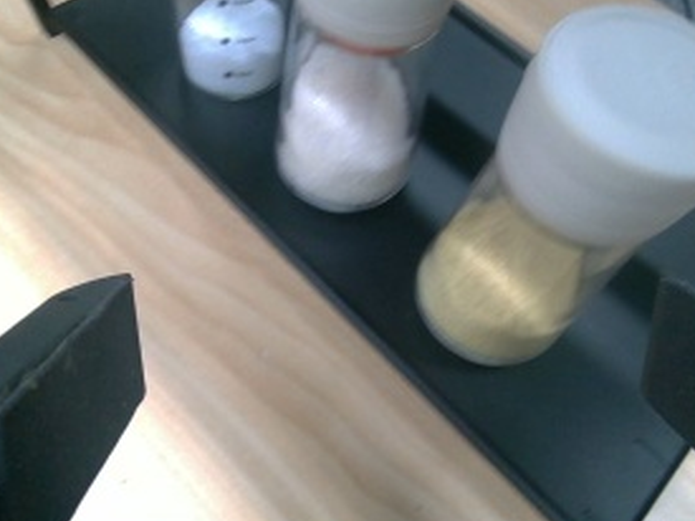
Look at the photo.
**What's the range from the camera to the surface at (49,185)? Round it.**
28 cm.

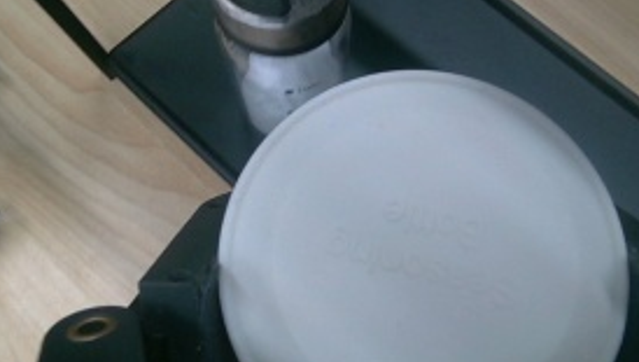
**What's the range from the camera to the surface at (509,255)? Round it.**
8 cm.

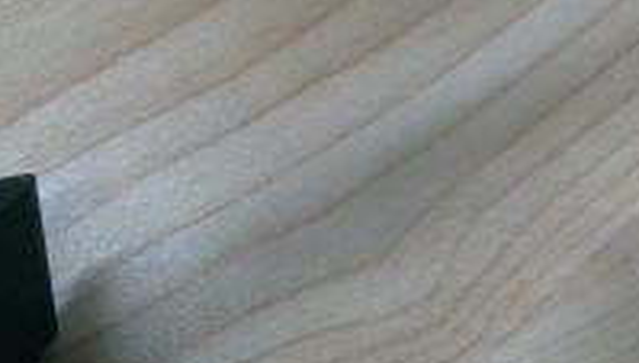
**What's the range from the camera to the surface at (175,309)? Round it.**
12 cm.

